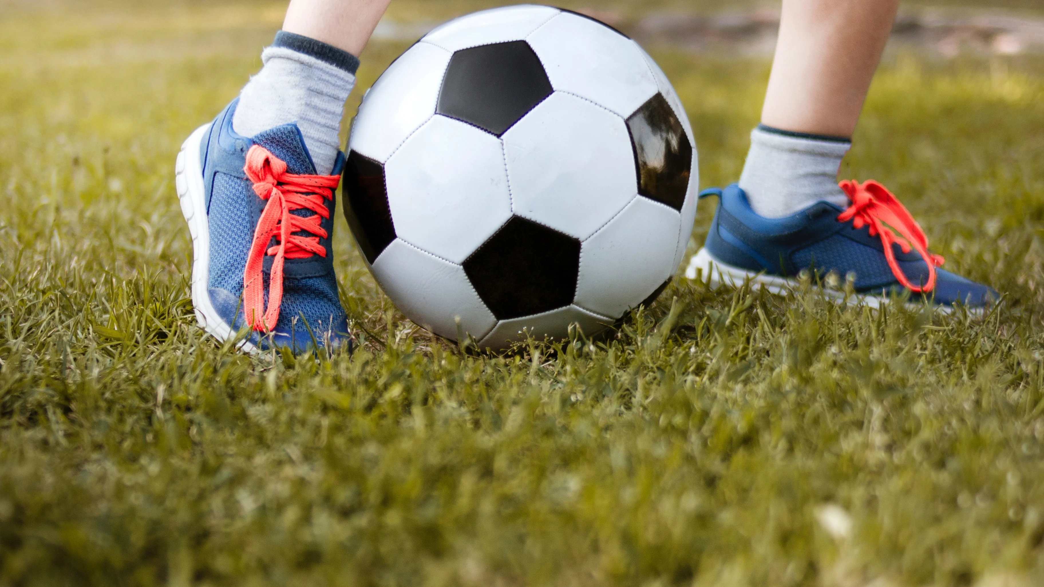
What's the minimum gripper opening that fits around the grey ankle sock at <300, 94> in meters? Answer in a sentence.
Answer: The real-world width of the grey ankle sock at <300, 94> is close to 0.065m.
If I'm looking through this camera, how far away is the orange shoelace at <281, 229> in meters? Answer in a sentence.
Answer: The range from the camera to the orange shoelace at <281, 229> is 0.599m.
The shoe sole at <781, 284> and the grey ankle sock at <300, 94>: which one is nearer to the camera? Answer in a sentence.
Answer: In the comparison between the shoe sole at <781, 284> and the grey ankle sock at <300, 94>, the closer to the camera is the grey ankle sock.
